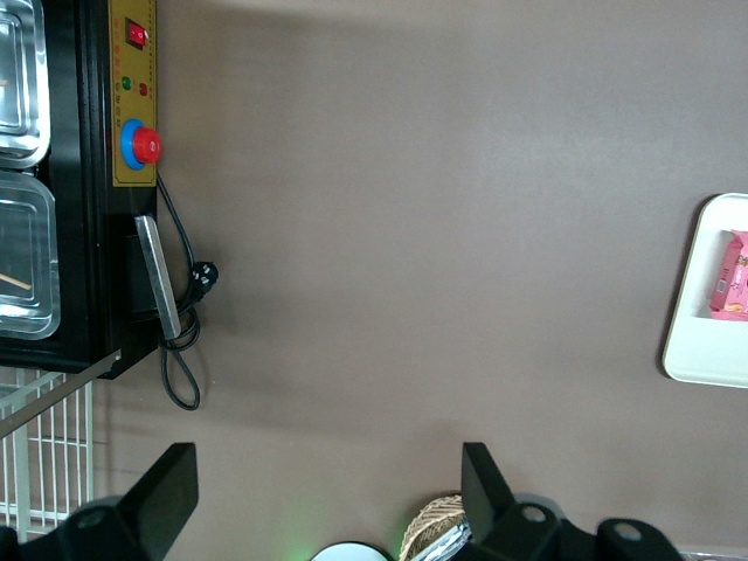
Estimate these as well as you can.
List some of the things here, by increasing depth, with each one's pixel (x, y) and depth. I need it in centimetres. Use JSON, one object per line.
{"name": "clear plastic container", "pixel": [29, 284], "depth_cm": 48.3}
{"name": "white rectangular tray", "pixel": [699, 348], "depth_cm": 61.2}
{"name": "wicker basket", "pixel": [443, 514], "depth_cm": 65.0}
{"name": "white wire rack", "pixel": [47, 464], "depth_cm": 70.0}

